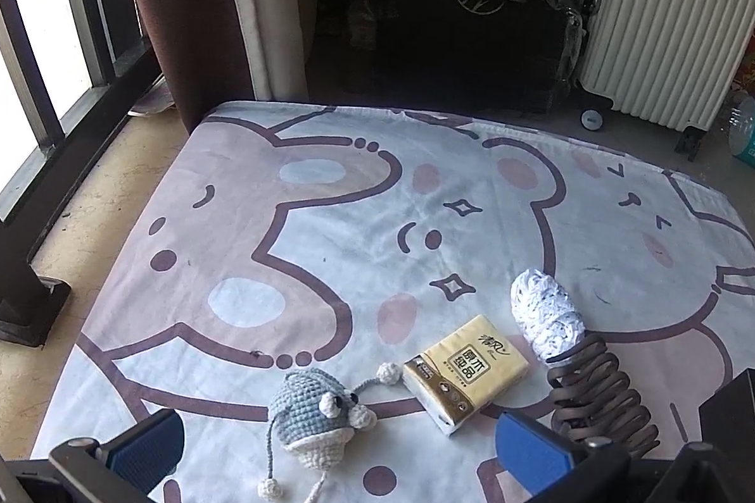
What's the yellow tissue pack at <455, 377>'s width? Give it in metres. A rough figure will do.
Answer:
0.05m
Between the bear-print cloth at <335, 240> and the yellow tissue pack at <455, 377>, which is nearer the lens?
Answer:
The yellow tissue pack
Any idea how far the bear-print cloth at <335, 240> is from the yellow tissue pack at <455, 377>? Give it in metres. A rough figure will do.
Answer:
0.17m
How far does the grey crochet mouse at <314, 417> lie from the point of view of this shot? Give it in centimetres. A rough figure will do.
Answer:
27cm
